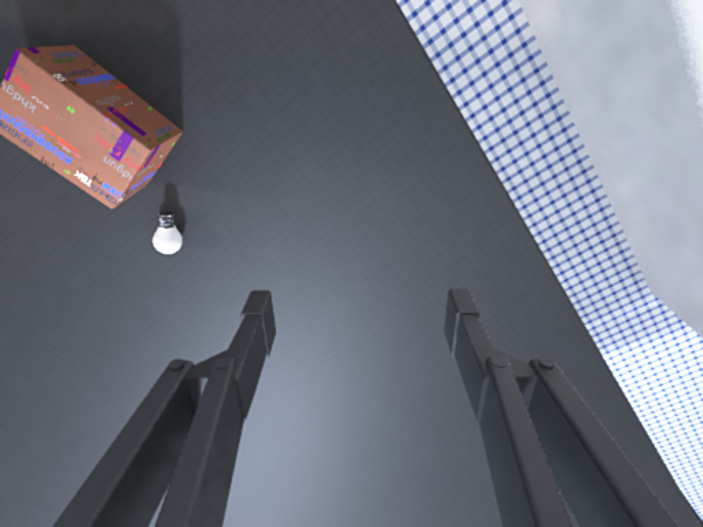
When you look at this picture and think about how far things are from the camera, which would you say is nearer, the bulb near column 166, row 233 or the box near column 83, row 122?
It's the box.
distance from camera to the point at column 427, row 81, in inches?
11.5 in from the camera.
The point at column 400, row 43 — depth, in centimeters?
28.0 cm, roughly.
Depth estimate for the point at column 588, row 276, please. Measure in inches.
It's 49.5 in away.
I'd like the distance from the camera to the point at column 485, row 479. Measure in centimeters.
Depth: 54.3 cm.
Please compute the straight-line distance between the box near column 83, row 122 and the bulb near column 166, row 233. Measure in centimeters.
My estimate is 10.7 cm.
